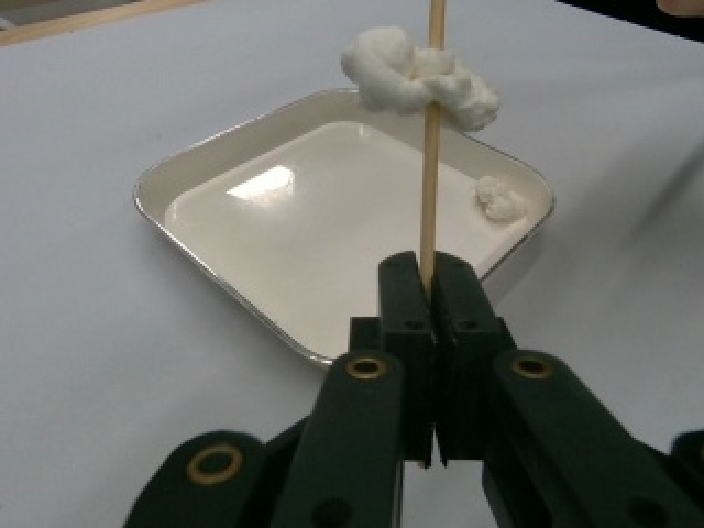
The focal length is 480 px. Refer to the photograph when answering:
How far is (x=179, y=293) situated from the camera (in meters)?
0.194

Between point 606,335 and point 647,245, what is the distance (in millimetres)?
67

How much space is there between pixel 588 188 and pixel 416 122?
0.100 metres

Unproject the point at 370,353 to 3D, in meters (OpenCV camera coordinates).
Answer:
(0.003, 0.014, 0.075)

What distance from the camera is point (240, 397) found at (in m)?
0.163

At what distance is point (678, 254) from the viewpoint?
0.716 ft

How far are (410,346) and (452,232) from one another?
0.149 meters

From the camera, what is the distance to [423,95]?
0.324 ft

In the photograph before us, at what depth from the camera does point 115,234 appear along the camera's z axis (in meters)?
0.218

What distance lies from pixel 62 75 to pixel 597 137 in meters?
0.349

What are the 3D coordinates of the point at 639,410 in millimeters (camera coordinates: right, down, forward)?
(101, 51, 162)

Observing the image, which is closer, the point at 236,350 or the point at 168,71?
the point at 236,350

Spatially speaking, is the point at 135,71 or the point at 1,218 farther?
the point at 135,71

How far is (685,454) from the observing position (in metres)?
0.055

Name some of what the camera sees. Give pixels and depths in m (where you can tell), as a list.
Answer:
- thin wooden stick [432,174]
- tray [269,236]: 0.216 m

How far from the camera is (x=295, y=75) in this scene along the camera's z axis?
0.334 metres

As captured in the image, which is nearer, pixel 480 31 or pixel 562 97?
pixel 562 97

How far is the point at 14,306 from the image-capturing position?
0.188 metres
